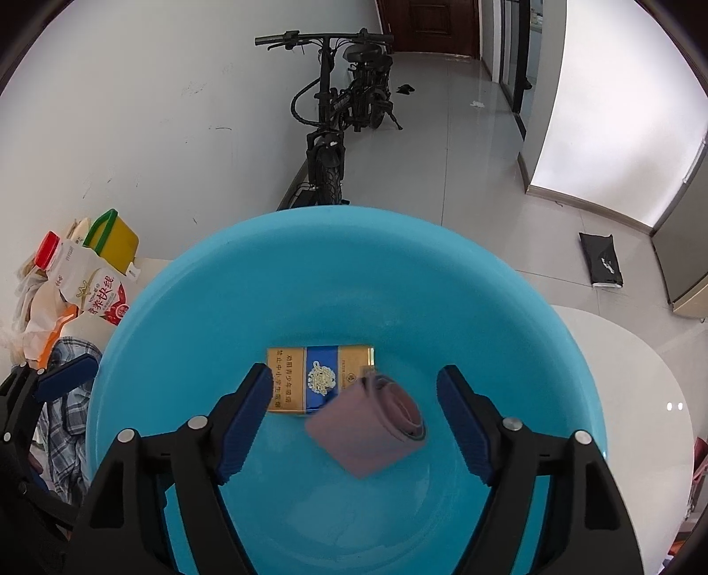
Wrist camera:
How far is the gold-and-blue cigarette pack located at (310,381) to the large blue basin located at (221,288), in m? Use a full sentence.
The 3D distance between the gold-and-blue cigarette pack located at (310,381) and the large blue basin located at (221,288) comes to 0.094m.
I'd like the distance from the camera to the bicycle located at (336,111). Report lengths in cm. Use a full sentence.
From the viewpoint of this photo, the bicycle located at (336,111) is 94.7cm away.
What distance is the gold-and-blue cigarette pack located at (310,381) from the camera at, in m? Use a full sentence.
Seen from the camera, the gold-and-blue cigarette pack located at (310,381) lies at a depth of 0.197m.
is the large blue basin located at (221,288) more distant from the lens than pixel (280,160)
Nope
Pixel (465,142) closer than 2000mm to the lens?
Yep
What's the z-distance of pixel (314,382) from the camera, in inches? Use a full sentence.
From the viewpoint of this photo, pixel (314,382) is 7.7in away.
